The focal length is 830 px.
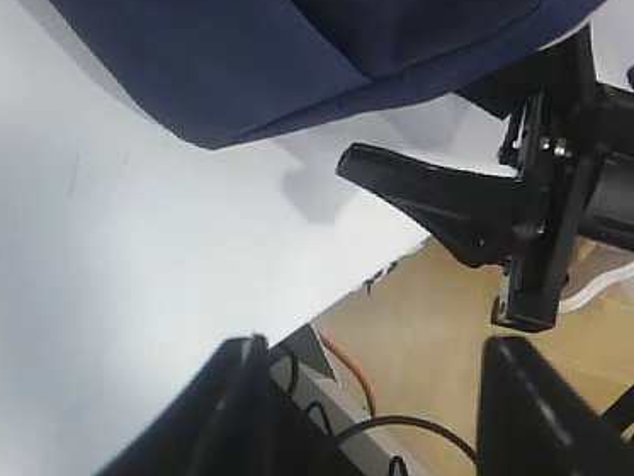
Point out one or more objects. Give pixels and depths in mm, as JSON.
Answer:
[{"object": "wooden floor", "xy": [447, 344], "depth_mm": 1397}]

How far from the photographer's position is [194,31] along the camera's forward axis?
24.0cm

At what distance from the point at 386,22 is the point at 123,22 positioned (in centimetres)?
9.4

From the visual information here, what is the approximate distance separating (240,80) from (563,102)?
109 millimetres

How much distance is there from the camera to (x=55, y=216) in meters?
0.31

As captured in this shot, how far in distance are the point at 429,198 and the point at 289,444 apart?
1.861ft

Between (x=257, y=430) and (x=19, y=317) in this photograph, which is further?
(x=19, y=317)

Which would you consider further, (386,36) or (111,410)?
(111,410)

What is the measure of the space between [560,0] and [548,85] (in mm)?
104

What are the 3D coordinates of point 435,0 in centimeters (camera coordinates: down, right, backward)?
(-5.7, 2.9, -19.6)

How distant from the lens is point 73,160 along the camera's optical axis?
30.9 cm

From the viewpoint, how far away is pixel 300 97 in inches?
9.69

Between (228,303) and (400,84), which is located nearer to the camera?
(400,84)

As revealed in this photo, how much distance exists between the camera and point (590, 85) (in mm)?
271

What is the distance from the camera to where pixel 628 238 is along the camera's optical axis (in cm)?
27.2

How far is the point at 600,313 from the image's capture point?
1600 mm

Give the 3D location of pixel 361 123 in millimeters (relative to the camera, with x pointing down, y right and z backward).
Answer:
(-52, 20, -376)

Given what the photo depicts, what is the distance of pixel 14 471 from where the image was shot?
11.99 inches
